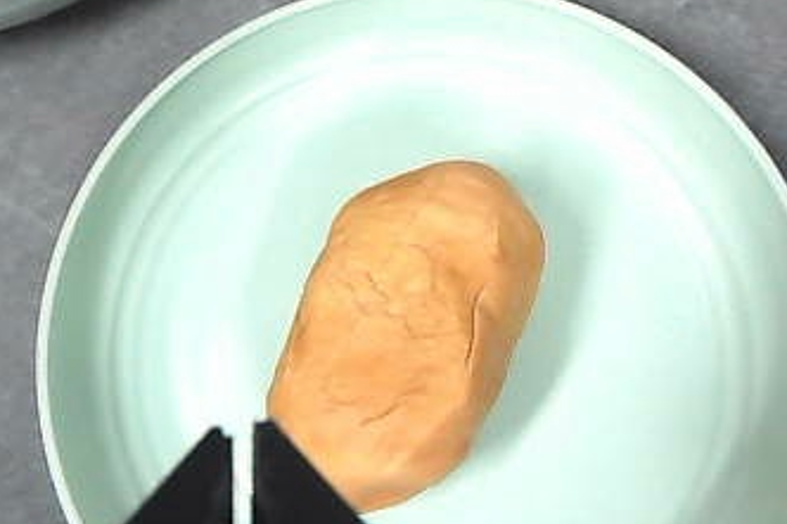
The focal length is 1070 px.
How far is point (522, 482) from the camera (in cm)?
27.8
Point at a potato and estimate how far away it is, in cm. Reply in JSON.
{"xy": [420, 288], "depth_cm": 24.4}
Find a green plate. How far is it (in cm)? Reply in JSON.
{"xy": [622, 515], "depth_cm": 27.0}
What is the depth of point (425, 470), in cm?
24.2
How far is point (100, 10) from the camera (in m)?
0.35
